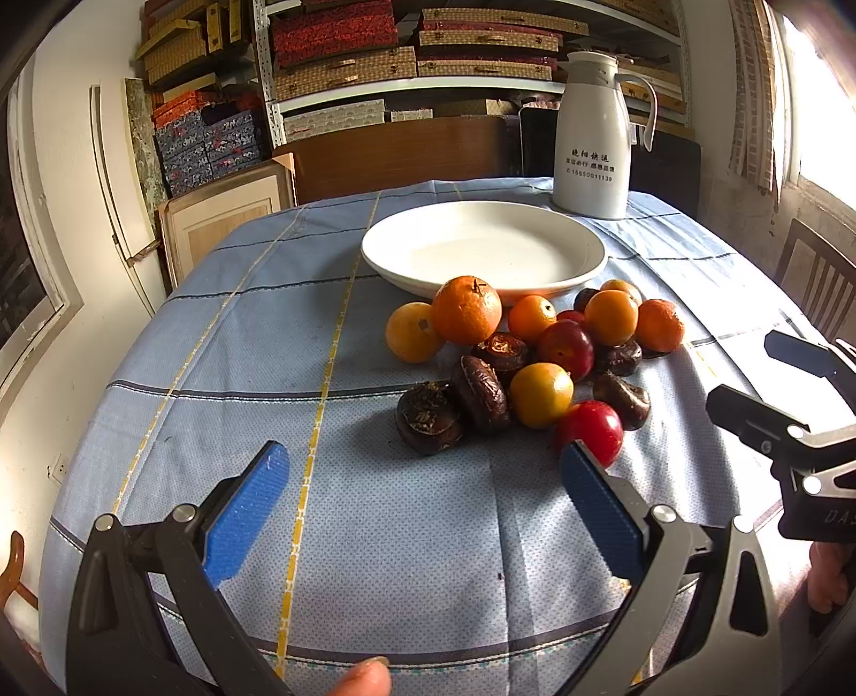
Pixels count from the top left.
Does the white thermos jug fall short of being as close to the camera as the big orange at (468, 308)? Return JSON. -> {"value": "yes"}
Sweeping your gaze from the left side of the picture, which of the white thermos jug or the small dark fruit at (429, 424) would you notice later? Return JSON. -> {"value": "the white thermos jug"}
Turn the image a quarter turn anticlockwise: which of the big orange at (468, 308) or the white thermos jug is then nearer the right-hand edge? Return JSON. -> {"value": "the big orange"}
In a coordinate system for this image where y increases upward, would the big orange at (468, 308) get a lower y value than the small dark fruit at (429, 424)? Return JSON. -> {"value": "no"}
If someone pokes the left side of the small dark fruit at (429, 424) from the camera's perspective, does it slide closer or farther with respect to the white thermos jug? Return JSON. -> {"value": "closer"}
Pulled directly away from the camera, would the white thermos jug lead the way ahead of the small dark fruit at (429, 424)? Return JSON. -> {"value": "yes"}
